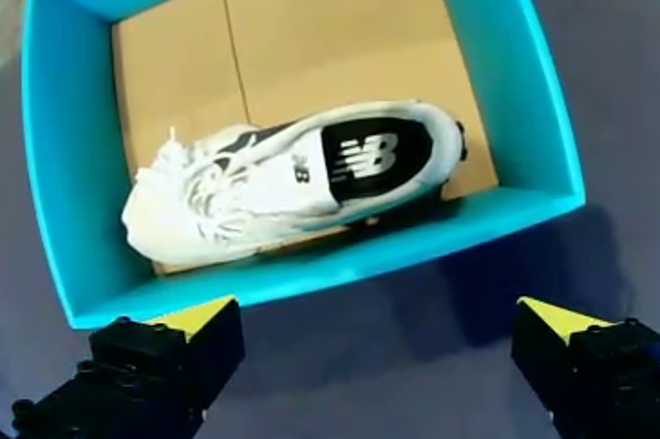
The shoe measures 7.3 centimeters across.
